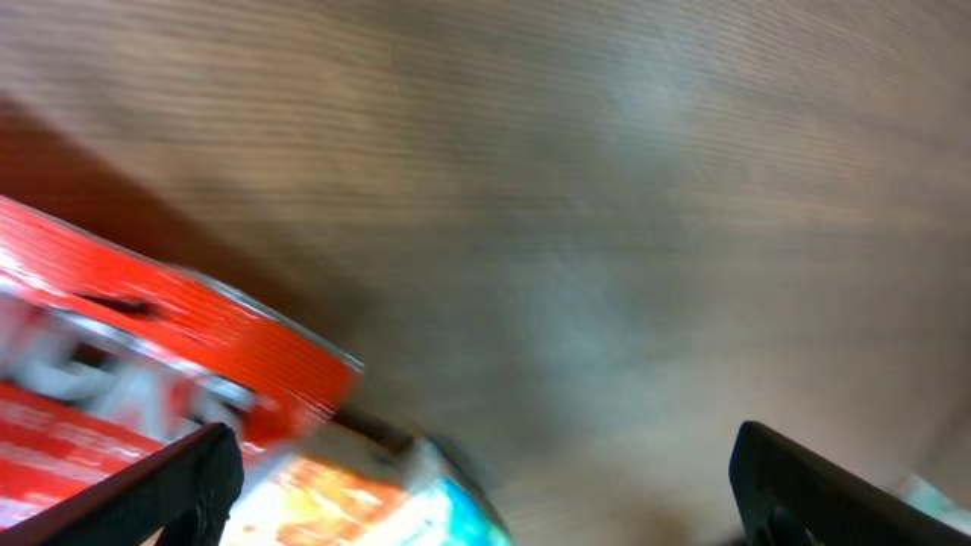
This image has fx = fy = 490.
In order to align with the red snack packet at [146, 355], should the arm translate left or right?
left
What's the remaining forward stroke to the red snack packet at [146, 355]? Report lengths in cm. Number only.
2.3
